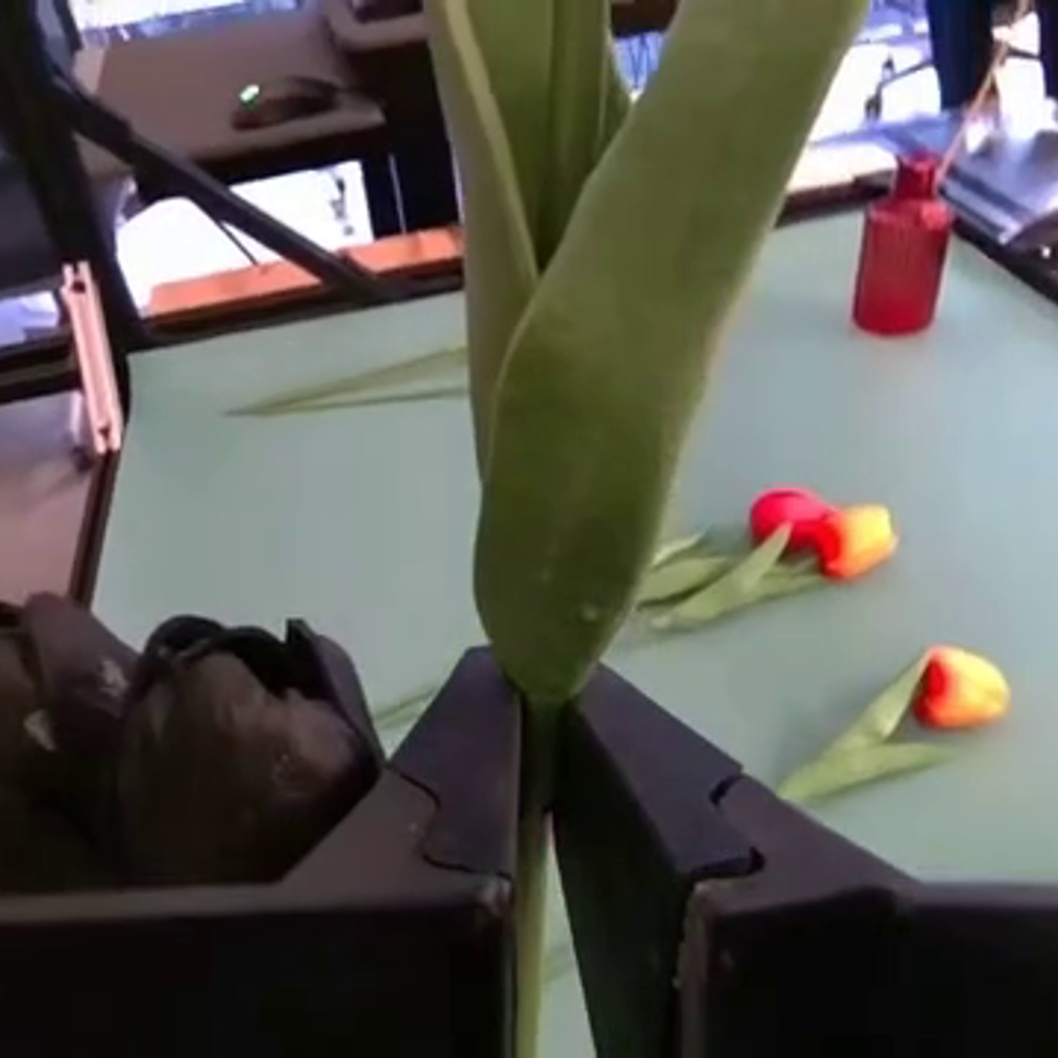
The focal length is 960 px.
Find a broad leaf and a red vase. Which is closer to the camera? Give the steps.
Broad leaf: at (618, 383), depth ~ 8.1 cm
Red vase: at (903, 251), depth ~ 68.3 cm
Depths: 8.1 < 68.3
Closer to the camera: broad leaf
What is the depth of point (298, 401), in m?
0.750
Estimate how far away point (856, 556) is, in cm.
52.0
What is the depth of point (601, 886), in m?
0.080
